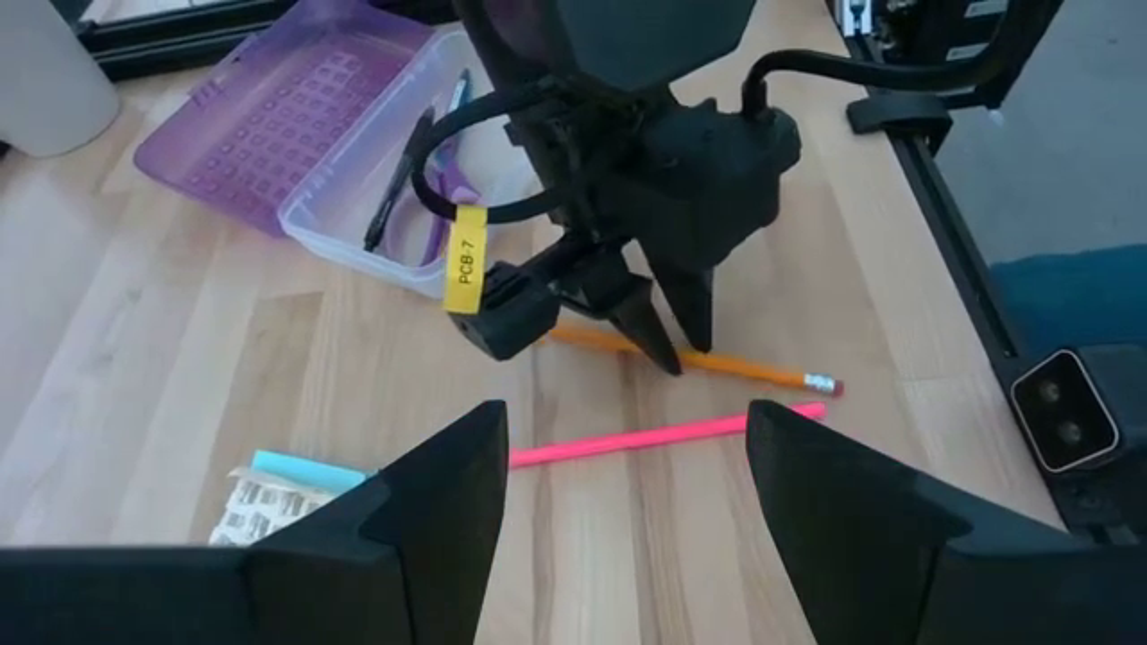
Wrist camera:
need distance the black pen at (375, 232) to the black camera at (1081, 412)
0.38 m.

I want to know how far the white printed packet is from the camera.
0.30 m.

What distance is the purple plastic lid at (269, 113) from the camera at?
0.46 m.

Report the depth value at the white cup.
0.48 m.

